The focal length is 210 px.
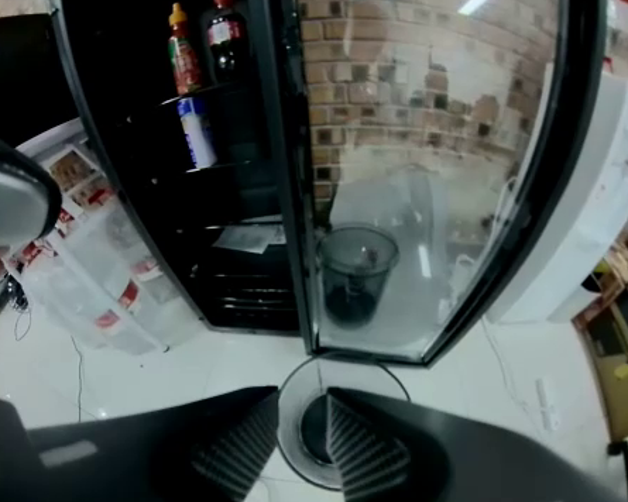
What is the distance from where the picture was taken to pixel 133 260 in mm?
641

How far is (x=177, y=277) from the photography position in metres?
0.497

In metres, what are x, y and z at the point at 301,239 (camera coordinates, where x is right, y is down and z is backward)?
(-0.019, -0.019, -0.329)

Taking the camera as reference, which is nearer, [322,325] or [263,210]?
[322,325]

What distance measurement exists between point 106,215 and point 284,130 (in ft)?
1.923

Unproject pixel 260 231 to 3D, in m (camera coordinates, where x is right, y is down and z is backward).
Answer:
(-0.175, -0.065, -0.690)

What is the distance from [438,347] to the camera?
47.2 cm

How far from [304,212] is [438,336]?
44.1 cm

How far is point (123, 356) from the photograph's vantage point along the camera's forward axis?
0.616 meters

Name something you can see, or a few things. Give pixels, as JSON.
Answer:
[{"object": "bin", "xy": [340, 370]}]

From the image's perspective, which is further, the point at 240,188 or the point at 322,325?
the point at 240,188

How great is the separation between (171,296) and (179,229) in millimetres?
490

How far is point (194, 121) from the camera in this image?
0.338 meters

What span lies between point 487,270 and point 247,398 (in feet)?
1.355

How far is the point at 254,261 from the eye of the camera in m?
0.618

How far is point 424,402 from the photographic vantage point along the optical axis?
1.529 feet

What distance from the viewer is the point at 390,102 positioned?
1.867ft

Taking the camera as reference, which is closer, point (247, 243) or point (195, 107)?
point (195, 107)
